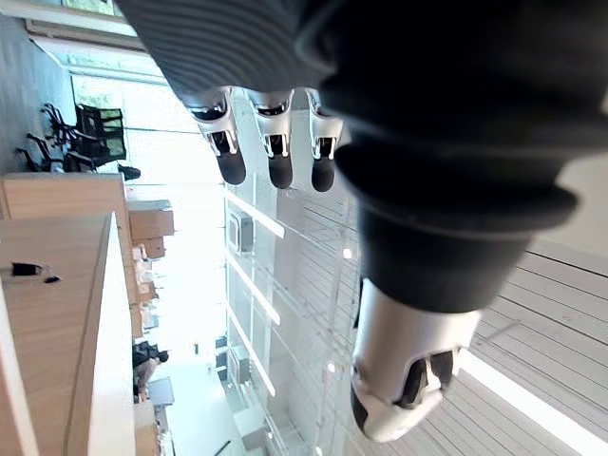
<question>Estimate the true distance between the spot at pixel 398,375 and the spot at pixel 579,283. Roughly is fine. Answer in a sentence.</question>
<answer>It comes to 198 cm.</answer>
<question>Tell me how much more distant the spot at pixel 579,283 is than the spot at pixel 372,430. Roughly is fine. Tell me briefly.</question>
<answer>142 cm farther.</answer>
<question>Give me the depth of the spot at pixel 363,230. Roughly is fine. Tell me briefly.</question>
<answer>Roughly 6 cm.</answer>
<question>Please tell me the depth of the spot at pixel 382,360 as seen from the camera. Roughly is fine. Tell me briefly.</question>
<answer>Close to 7 cm.</answer>
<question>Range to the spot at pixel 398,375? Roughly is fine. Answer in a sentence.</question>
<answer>It's roughly 7 cm from the lens.</answer>
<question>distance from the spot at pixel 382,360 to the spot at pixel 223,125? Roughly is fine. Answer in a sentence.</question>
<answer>That's roughly 10 cm.</answer>
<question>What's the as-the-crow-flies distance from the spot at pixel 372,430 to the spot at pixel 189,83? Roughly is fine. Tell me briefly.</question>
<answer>9 cm</answer>
